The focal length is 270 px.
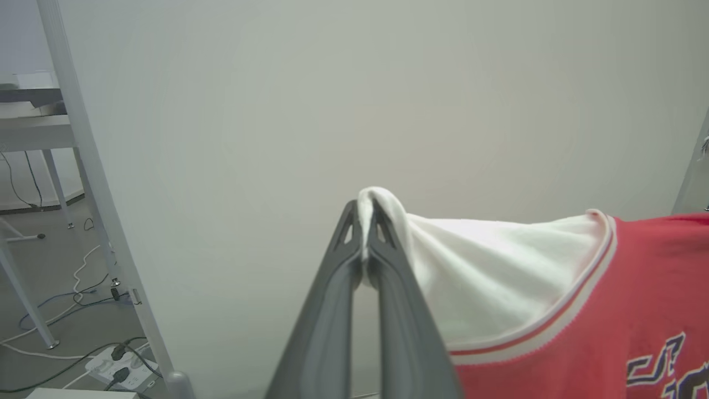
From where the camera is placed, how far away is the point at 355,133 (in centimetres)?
42.4

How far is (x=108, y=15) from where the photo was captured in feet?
1.095

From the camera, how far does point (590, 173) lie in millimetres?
507

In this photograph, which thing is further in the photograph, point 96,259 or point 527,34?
point 96,259

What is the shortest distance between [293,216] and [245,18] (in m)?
0.294

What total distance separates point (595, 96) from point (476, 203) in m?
0.281

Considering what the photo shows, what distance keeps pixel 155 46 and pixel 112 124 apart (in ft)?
0.421

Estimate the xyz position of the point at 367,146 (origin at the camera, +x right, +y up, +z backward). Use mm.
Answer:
(22, 71, -432)

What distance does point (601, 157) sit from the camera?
500 mm

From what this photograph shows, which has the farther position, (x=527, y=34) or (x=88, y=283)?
(x=88, y=283)

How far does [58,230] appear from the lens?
68.40 inches

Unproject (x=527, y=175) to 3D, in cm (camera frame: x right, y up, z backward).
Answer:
(31.8, 2.7, -48.8)

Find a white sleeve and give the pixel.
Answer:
[487, 266]

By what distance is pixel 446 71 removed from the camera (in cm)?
41.5

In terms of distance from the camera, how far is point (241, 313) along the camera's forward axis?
1.622 feet

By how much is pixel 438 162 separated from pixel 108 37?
0.507m

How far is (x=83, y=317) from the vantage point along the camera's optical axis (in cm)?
99.1

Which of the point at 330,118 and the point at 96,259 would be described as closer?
the point at 330,118
